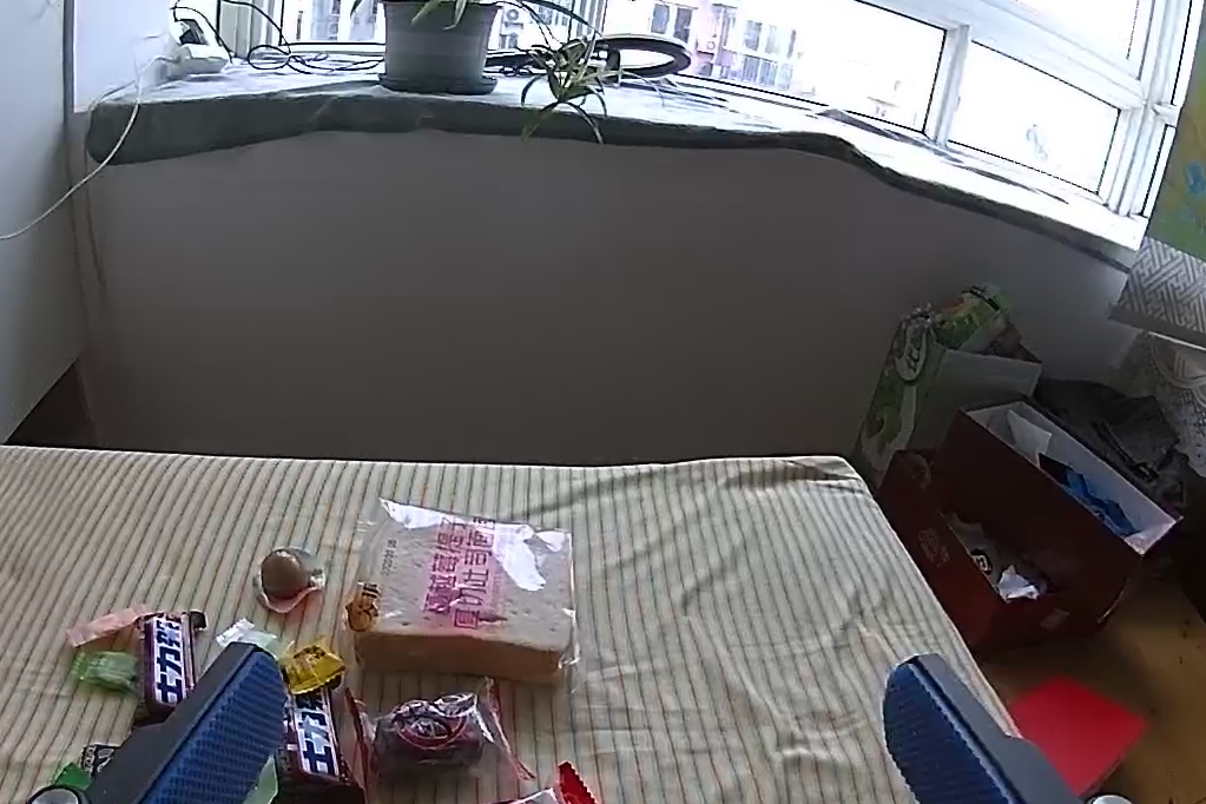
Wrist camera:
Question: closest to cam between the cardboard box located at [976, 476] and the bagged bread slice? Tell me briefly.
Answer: Should be the bagged bread slice.

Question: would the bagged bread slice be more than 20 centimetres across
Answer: no

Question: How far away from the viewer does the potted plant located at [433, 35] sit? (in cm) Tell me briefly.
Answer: Looks like 72.9 centimetres.

